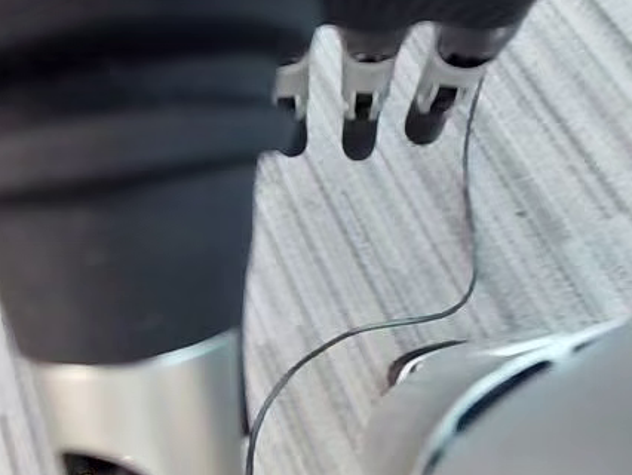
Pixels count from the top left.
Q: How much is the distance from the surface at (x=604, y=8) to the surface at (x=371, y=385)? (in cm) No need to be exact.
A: 55 cm
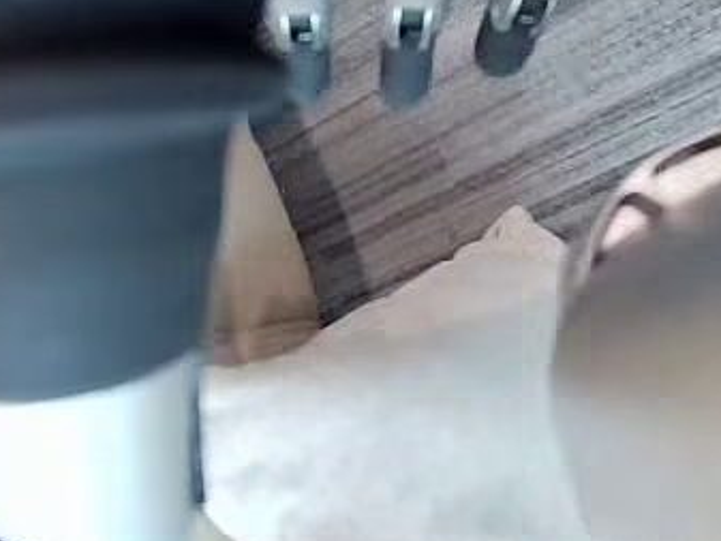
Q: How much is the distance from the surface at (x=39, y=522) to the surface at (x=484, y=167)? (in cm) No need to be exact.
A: 55 cm
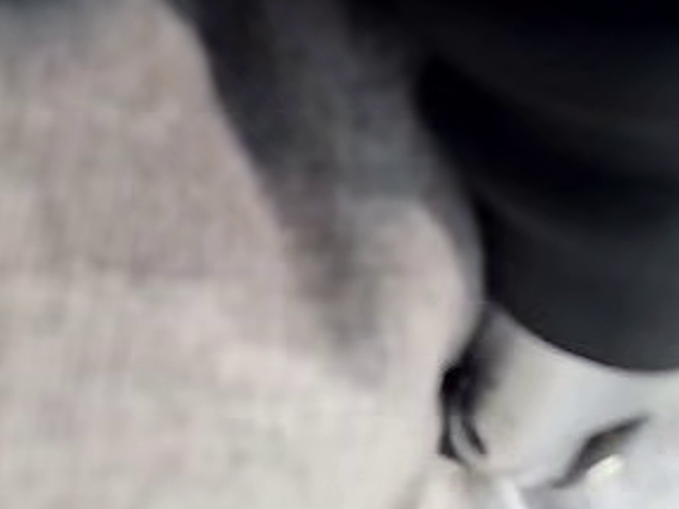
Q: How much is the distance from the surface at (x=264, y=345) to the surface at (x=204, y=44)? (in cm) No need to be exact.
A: 3 cm
